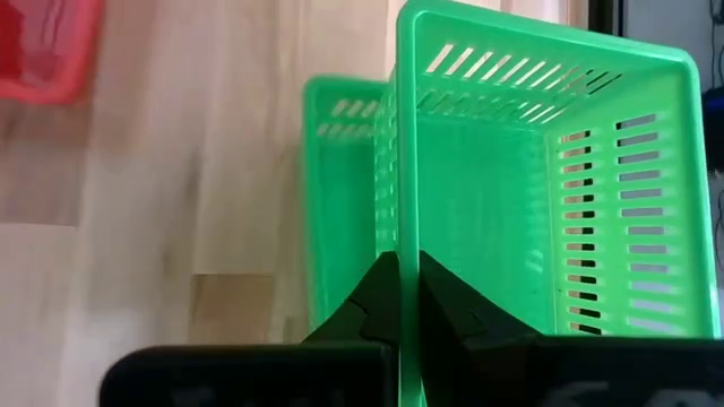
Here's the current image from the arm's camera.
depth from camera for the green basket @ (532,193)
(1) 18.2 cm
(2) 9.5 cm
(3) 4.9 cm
(1)
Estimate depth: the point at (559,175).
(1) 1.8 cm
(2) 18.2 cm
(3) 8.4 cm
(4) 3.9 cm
(2)
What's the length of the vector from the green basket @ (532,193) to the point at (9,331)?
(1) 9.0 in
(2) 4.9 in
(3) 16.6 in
(1)
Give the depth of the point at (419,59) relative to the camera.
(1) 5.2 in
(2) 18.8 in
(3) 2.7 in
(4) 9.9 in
(1)
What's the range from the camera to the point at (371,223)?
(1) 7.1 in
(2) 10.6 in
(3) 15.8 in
(1)
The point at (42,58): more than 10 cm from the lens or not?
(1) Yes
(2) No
(1)
